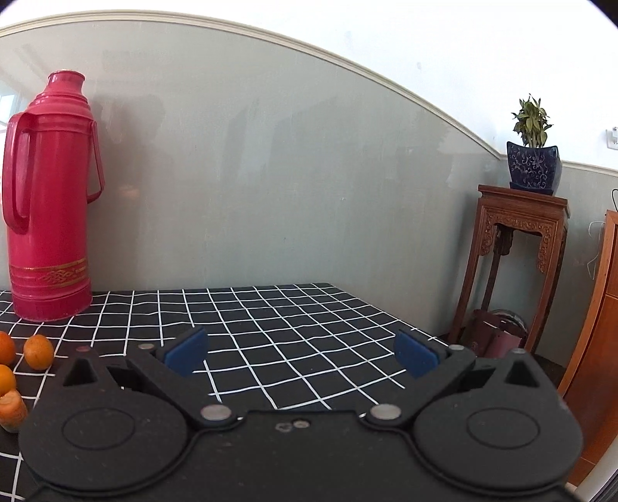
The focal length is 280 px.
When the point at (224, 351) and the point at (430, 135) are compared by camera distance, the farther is the point at (430, 135).
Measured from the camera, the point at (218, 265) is 53 centimetres away.
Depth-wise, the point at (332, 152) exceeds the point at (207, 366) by 32 centimetres.
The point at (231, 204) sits 52 centimetres from the camera.
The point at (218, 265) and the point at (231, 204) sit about 12 centimetres from each other.
